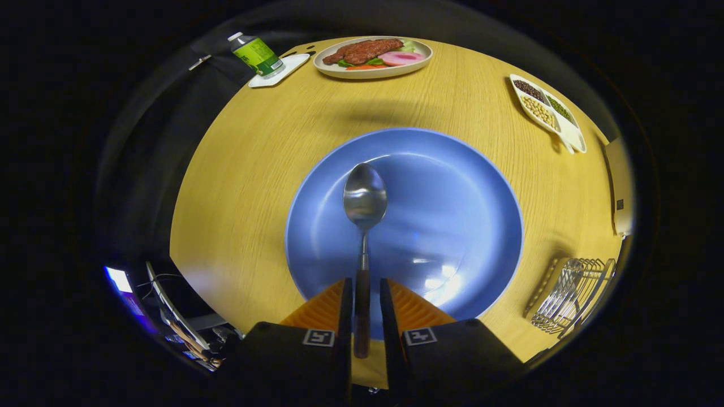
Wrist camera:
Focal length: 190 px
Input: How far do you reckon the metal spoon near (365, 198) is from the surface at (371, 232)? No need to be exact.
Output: My estimate is 3 centimetres.
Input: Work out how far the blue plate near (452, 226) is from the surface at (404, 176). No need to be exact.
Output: About 6 centimetres apart.
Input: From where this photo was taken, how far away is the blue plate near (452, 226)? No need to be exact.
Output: It's about 14 centimetres away.
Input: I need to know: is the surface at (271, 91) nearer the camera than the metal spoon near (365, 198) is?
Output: No.
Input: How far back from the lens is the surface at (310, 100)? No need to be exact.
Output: Looks like 21 centimetres.
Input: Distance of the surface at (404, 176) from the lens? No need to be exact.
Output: About 16 centimetres from the camera.
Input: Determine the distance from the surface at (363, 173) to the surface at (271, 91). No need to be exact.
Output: About 29 centimetres, straight-line.
